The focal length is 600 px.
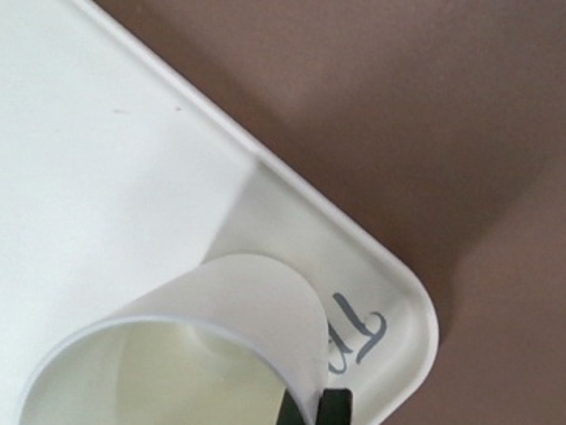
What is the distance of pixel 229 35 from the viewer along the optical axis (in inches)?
7.94

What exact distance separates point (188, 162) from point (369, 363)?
98 millimetres

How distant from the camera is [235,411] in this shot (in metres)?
0.21

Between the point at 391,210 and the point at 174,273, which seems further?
the point at 174,273

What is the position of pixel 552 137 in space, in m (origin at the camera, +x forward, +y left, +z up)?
(0.189, -0.089, 0.025)

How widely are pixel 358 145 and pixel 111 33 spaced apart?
0.295ft

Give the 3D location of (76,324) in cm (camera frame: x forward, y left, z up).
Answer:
(24.2, 7.8, -4.3)

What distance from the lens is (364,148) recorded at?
20.3cm

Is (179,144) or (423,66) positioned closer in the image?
(423,66)

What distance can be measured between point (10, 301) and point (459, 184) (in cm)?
17.5

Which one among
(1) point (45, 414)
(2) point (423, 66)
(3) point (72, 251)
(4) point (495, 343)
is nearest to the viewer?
(1) point (45, 414)

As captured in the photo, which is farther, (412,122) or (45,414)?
(412,122)

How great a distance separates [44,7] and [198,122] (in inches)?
2.47

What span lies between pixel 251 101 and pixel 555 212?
0.11 meters

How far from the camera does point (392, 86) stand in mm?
195

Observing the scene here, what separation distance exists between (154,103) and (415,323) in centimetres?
11.9

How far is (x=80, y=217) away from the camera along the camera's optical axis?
22.8cm

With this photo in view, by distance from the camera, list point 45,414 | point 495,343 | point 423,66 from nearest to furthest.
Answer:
point 45,414
point 423,66
point 495,343

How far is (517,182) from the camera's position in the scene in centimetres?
19.6

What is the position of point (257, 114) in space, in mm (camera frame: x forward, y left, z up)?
(207, 8, 33)

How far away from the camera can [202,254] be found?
223mm

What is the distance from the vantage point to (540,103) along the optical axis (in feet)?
0.61

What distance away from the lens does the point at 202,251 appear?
0.22 meters
